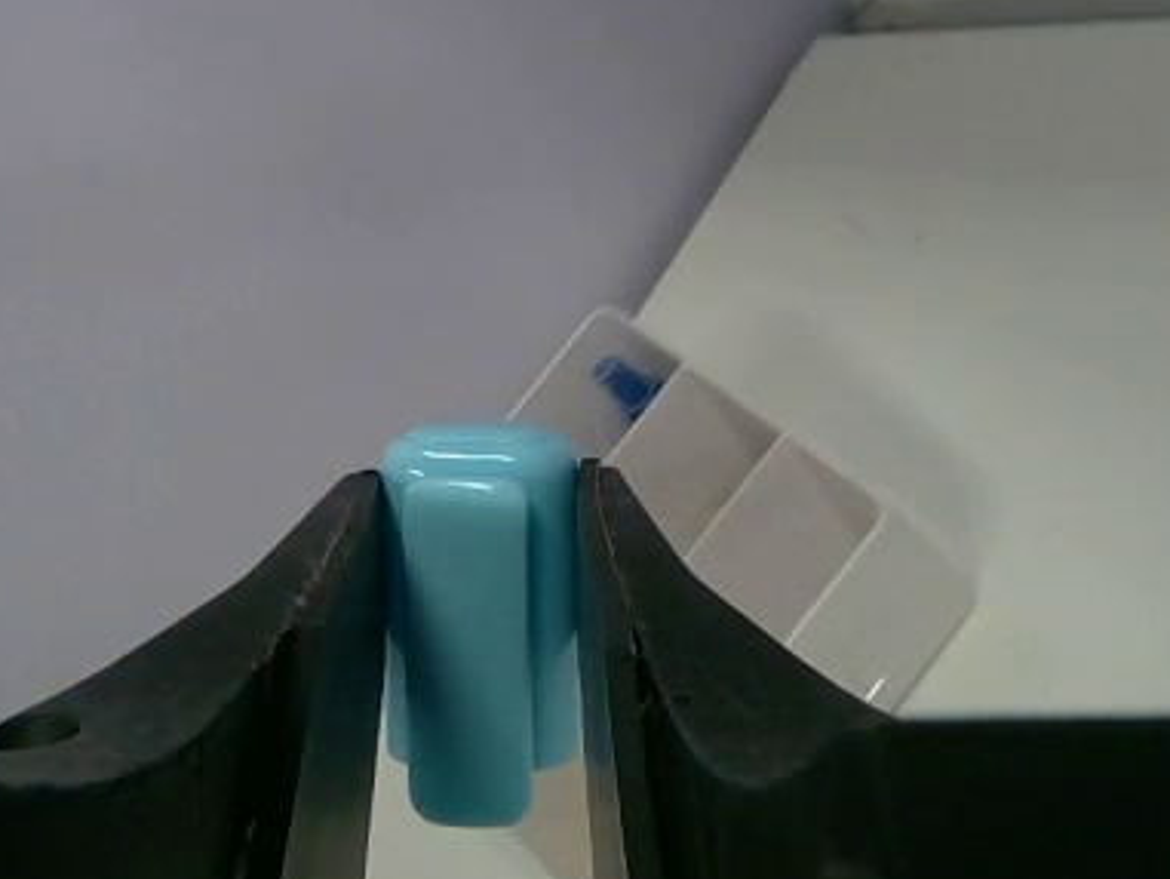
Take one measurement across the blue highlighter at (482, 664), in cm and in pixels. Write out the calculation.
Physical size ≈ 4.6 cm
Endpoints: (480, 425), (484, 824)
Apparent size = √((484 - 480)² + (824 - 425)²) = 399 px
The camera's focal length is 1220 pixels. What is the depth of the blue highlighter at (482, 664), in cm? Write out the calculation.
Distance = focal length × physical size / apparent size = 1220 × 4.6 / 399 = 14.1 cm
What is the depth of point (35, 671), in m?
0.661
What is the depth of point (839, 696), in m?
0.082
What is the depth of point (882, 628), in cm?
45.4
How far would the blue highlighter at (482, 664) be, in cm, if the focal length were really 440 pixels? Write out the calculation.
Distance = focal length × physical size / apparent size = 440 × 4.6 / 399 = 5.1 cm
